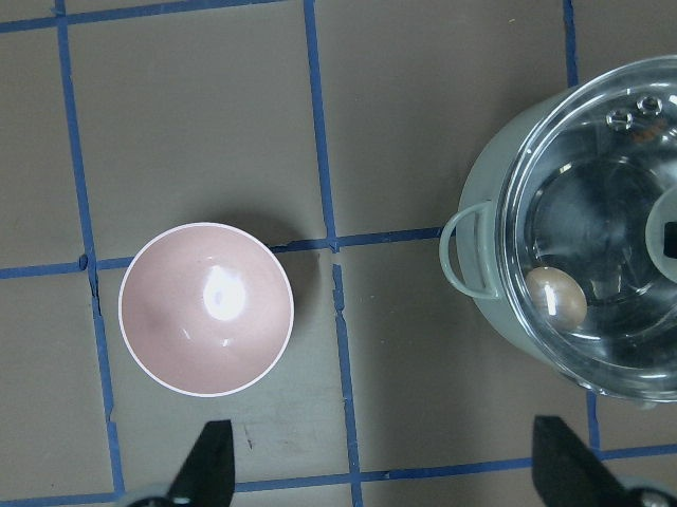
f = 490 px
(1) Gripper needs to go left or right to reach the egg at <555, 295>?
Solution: right
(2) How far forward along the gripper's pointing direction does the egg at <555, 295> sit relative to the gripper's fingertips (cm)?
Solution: 23.6
